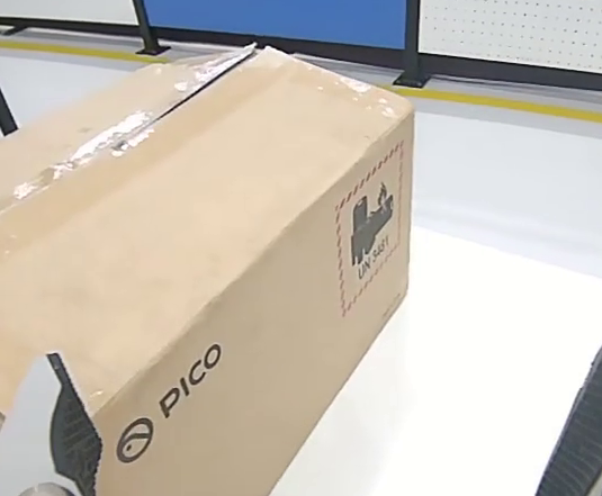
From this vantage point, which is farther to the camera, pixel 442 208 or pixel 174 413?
pixel 442 208

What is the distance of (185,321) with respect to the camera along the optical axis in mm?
227

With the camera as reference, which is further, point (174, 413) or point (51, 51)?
point (51, 51)

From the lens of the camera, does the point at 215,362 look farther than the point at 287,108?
No

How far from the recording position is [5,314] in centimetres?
23.8

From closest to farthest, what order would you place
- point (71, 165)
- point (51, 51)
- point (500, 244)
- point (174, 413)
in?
point (174, 413), point (71, 165), point (500, 244), point (51, 51)

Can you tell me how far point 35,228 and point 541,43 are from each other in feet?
7.57

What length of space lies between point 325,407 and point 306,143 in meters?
0.18

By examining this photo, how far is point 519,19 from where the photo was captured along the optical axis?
215.5 cm

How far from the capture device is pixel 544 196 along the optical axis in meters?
1.63

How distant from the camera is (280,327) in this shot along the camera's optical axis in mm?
292

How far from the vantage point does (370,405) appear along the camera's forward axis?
1.250 ft

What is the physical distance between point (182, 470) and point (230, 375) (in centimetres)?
4.8

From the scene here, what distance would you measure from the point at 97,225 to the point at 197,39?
2857 mm

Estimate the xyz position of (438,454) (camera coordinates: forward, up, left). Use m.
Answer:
(0.344, -0.141, -0.087)

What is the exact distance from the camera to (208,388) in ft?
0.82

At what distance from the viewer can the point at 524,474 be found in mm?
326

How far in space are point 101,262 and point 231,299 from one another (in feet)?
0.20

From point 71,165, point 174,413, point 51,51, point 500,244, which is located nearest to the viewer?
point 174,413

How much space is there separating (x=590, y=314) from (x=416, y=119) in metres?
1.77

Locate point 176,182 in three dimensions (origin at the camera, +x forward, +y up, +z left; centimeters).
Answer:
(29.9, 3.0, 6.8)

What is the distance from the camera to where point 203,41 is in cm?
290.0

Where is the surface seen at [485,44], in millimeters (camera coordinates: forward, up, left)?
(2276, 823, -747)
